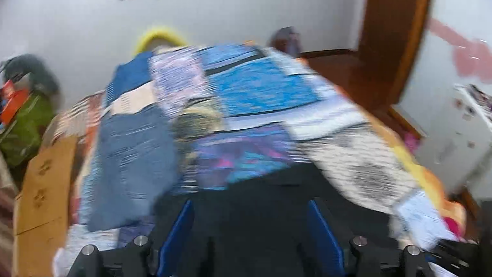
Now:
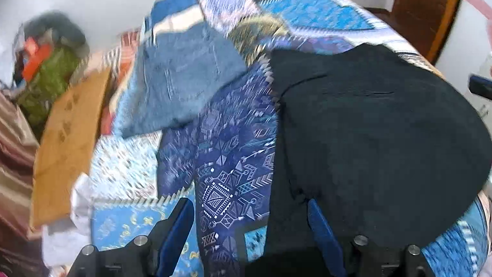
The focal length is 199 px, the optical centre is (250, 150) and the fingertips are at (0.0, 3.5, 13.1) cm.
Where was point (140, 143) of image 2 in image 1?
[102, 237]
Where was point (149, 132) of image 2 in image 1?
[108, 228]
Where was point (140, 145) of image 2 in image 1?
[103, 239]
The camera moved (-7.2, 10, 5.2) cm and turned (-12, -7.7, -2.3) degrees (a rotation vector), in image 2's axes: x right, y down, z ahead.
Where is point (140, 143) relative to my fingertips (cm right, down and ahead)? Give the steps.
Same point in image 1: (102, 237)
Lens distortion: too large to triangulate
Depth by eye ≈ 27.4 cm
Right of the camera ≈ -17.0 cm
Down from the camera ≈ -1.0 cm
Offset = (right, down, depth) − fingertips = (-17.0, -1.0, 27.4) − (0.0, 3.5, 13.1) = (-17.0, -4.5, 14.3) cm
If I closed now, would that point be between the fingertips? no
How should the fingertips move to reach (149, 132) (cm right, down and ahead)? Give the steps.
Same point in image 1: (108, 228)
Lens distortion: too large to triangulate
Depth by eye ≈ 28.5 cm
Right of the camera ≈ -16.1 cm
Down from the camera ≈ -2.8 cm
Offset = (right, down, depth) − fingertips = (-16.1, -2.8, 28.5) − (0.0, 3.5, 13.1) = (-16.1, -6.3, 15.4) cm
If I closed now, would that point be between the fingertips? no
